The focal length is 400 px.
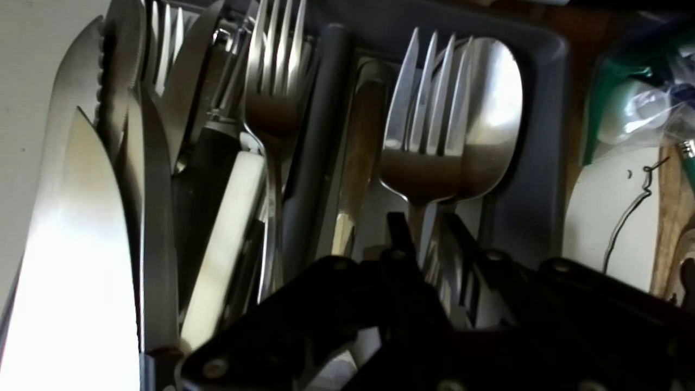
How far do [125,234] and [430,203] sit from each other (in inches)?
5.35

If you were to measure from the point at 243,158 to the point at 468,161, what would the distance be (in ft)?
0.362

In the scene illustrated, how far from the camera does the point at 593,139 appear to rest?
7.65 inches

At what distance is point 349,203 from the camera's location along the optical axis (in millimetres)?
202

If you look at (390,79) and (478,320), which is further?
(390,79)

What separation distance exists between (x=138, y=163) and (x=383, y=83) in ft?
0.419

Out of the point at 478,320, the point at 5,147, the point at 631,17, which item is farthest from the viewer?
the point at 631,17

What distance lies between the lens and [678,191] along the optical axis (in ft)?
0.765

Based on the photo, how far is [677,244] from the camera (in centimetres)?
22.7

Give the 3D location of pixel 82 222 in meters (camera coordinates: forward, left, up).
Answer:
(0.171, 0.115, -0.011)

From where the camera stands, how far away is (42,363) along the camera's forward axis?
166mm

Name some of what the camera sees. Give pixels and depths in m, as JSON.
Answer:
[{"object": "metal fork", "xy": [420, 170], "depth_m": 0.190}, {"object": "white handle", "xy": [225, 244], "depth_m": 0.188}, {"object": "spoon", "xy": [500, 108], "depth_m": 0.196}, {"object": "wood-coloured handle", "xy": [358, 136], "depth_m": 0.208}, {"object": "grey cutlery tray", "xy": [535, 163], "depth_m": 0.190}]

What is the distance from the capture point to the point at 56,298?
168 mm

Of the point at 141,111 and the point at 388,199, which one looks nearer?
the point at 141,111

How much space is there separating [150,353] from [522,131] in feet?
0.654

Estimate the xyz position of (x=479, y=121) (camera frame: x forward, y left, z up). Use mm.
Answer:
(198, -64, 38)

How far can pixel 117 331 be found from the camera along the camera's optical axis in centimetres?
16.7

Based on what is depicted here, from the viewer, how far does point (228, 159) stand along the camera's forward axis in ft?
0.633
